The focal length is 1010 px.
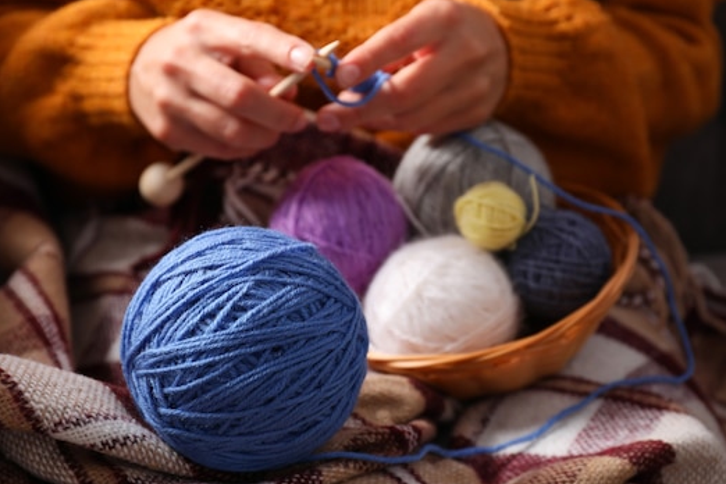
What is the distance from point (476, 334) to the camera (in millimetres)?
750

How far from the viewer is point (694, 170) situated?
114cm

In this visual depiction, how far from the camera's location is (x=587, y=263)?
787 millimetres

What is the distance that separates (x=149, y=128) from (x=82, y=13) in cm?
12

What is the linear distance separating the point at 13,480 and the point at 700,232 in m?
0.83

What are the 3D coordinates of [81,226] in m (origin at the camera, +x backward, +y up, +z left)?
(-0.95, 0.01, 0.26)

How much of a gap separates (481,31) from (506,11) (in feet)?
0.15

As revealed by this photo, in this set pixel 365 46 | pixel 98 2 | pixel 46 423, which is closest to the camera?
pixel 46 423

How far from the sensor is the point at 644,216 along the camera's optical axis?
938 millimetres

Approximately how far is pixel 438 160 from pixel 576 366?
20 cm

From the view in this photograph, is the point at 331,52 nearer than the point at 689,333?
Yes

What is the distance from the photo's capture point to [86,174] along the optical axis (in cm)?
91

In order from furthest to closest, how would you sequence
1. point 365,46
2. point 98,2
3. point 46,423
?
point 98,2 → point 365,46 → point 46,423

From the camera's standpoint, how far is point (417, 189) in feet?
2.75

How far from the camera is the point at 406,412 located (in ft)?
2.32

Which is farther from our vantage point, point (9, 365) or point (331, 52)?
point (331, 52)

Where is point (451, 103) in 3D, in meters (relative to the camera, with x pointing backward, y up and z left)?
(-0.79, 0.11, -0.07)

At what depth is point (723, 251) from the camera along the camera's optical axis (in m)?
1.16

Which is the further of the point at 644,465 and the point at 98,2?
the point at 98,2

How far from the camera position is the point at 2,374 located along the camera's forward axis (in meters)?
0.59

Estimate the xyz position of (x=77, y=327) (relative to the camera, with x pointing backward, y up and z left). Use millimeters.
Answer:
(-838, -71, 236)

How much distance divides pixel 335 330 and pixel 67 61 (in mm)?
412

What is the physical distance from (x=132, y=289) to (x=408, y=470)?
0.30 metres
